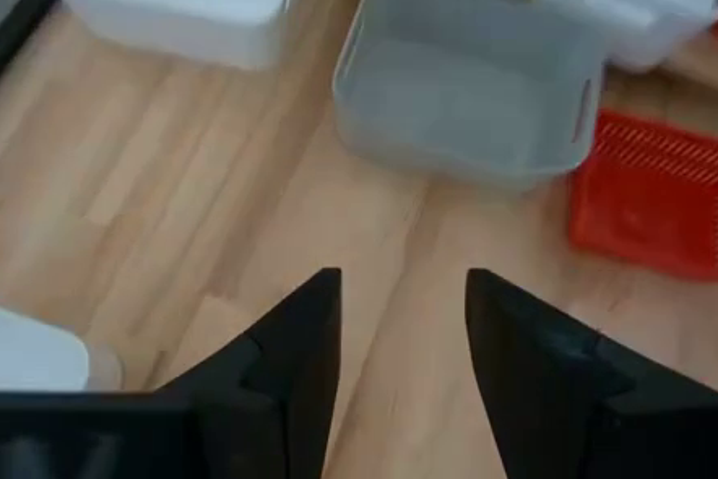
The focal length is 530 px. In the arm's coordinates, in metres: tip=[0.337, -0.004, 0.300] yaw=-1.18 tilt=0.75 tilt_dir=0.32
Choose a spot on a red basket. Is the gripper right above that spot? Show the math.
Red basket: at (673, 195)
Spot straight below the gripper: (351, 391)
Gap right in the picture ~ 0.282 m
Gap up in the picture ~ 0.163 m
Picture right, in the arm's axes = (cos(yaw), sin(yaw)) = (cos(-1.18), sin(-1.18)) = (0.381, -0.925)
Picture up, in the arm's axes = (-sin(yaw), cos(yaw)) = (0.925, 0.381)
Move = gap right * picture right + gap up * picture up = 0.282 * (0.381, -0.925) + 0.163 * (0.925, 0.381) = (0.258, -0.199) m
Target = tip + move = (0.337, -0.004) + (0.258, -0.199) = (0.595, -0.203) m
Distance to move = sqrt(0.258**2 + (-0.199)**2) = 0.326 m
Lined up (within 0.02 m)? 0.326 >= 0.02, so no
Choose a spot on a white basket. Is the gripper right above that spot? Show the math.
White basket: at (470, 69)
Spot straight below the gripper: (351, 391)
Gap right in the picture ~ 0.107 m
Gap up in the picture ~ 0.284 m
Picture right, in the arm's axes = (cos(yaw), sin(yaw)) = (cos(-1.18), sin(-1.18)) = (0.381, -0.925)
Picture up, in the arm's axes = (-sin(yaw), cos(yaw)) = (0.925, 0.381)
Move = gap right * picture right + gap up * picture up = 0.107 * (0.381, -0.925) + 0.284 * (0.925, 0.381) = (0.303, 0.009) m
Target = tip + move = (0.337, -0.004) + (0.303, 0.009) = (0.640, 0.005) m
Distance to move = sqrt(0.303**2 + 0.009**2) = 0.303 m
Lined up (within 0.02 m)? 0.303 >= 0.02, so no
